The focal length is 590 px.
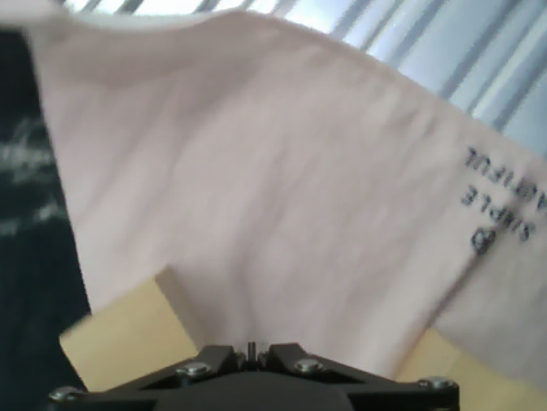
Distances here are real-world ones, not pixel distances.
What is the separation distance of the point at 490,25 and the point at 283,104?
0.476 ft

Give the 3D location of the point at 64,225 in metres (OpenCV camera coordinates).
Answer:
(-0.134, 0.013, 0.376)

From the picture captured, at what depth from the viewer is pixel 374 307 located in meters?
0.38

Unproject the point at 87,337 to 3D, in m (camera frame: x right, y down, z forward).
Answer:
(-0.100, 0.071, 0.318)

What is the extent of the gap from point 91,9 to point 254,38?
10.8cm

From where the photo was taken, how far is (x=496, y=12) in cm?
38.5

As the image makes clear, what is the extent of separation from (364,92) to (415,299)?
136 mm

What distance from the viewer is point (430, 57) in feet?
1.26

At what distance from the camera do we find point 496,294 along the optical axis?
1.253ft

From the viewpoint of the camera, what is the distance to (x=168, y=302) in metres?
0.32

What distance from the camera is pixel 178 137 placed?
37.6 cm

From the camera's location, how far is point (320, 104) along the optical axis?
0.38m

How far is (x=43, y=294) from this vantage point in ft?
1.23

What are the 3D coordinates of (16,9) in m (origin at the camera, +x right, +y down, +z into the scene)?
(-0.134, -0.102, 0.302)

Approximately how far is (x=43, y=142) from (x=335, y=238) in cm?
19.8

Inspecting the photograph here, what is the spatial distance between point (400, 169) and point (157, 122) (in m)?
0.16

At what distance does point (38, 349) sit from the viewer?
0.37 meters

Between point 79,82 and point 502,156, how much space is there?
273 mm
